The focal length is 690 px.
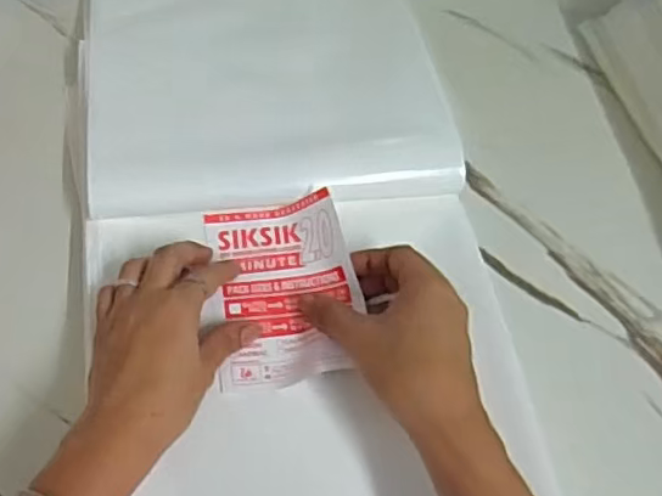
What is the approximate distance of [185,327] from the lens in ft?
1.223

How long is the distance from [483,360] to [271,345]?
0.425ft

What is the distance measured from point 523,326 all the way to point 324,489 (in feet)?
0.587

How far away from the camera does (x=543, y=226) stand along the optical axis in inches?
21.16

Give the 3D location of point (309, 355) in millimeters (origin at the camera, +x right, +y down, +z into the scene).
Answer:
(-16, 67, 429)

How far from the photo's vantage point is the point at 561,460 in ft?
1.488

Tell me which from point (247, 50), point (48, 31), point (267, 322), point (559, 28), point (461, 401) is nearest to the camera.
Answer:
point (461, 401)

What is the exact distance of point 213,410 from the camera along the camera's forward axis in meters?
0.401

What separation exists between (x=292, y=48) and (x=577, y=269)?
0.254 metres

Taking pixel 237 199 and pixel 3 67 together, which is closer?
pixel 237 199

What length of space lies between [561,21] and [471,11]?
0.239 feet

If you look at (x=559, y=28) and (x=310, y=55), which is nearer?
(x=310, y=55)

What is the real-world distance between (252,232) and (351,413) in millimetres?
135

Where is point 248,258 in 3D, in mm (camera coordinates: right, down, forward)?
(-57, 7, 455)

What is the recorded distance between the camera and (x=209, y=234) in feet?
1.511

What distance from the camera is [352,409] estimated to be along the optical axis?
1.380 ft

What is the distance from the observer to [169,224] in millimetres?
460

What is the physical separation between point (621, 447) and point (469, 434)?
161mm

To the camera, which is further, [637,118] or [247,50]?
[637,118]

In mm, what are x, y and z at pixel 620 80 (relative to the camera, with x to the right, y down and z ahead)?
(214, -128, 594)

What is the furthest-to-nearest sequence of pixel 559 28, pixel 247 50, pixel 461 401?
pixel 559 28, pixel 247 50, pixel 461 401

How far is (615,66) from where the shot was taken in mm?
600

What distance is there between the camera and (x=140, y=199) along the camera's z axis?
456 millimetres
